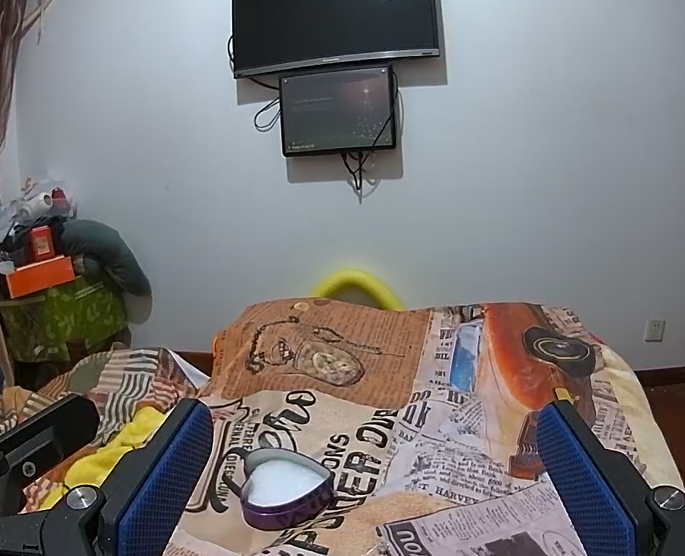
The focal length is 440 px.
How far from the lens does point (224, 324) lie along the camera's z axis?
1.81 meters

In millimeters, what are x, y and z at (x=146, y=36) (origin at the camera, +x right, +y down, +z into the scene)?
(-849, -1025, 1560)

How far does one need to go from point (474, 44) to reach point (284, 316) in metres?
1.14

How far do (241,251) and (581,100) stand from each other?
4.579 feet

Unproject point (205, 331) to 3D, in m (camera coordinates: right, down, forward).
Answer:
(-0.591, 0.226, 1.838)

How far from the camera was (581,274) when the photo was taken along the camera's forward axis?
1.48 metres

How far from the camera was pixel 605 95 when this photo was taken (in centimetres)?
128.9

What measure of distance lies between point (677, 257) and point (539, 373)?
1.19 meters

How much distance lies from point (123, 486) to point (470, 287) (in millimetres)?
1584

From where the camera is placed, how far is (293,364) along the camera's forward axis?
0.78 meters

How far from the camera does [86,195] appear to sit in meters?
1.79

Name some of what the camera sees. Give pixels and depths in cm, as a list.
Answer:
- smaller screen (338,110): 142.8 cm
- dark television (336,9): 133.3 cm
- newspaper-print bedspread (529,539): 34.8 cm

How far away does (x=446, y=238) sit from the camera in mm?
1547

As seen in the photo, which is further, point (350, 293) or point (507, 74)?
point (350, 293)

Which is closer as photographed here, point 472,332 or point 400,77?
point 472,332

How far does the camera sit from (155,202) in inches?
68.09

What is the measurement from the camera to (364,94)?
1398 millimetres
